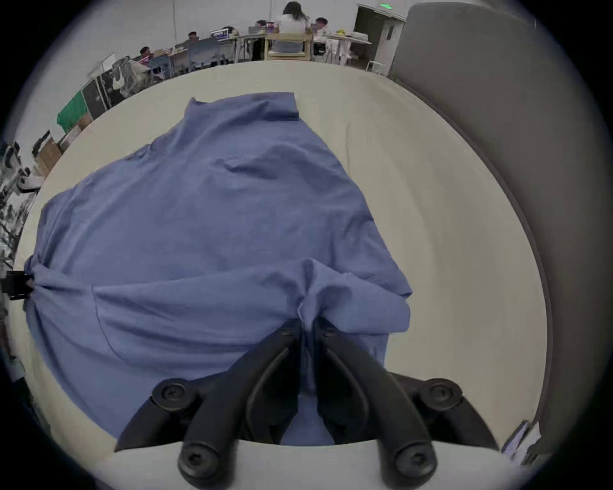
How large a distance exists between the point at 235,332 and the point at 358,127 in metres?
0.261

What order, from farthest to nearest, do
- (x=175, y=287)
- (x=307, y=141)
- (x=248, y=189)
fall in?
(x=307, y=141), (x=248, y=189), (x=175, y=287)

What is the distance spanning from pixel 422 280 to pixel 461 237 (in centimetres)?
8.2

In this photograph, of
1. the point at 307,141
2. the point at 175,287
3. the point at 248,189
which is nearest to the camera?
the point at 175,287

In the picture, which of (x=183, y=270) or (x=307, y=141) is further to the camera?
(x=307, y=141)

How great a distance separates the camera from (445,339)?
9.9 centimetres

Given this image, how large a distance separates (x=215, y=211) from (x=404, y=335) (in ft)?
0.473

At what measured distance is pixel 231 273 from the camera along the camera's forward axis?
3.49 inches

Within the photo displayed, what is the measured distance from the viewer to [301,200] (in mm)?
112

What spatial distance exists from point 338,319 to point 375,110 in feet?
1.117

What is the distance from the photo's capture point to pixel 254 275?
88 millimetres

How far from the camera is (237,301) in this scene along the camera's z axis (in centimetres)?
8.4

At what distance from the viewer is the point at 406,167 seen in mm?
178

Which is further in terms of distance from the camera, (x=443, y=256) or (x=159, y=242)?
(x=443, y=256)

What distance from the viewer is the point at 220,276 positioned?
87mm

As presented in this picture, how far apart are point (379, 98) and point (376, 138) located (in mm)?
236

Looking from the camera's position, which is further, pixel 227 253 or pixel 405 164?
pixel 405 164

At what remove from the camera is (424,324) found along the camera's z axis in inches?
4.08

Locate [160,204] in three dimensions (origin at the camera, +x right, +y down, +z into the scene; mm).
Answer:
(-102, -28, 99)

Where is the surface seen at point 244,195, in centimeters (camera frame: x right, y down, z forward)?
(-3.9, -3.2, 10.8)

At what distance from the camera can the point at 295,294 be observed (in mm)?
90

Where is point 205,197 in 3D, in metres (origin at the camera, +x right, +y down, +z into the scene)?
(-0.066, -0.031, 0.105)

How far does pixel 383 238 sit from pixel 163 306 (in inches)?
5.97
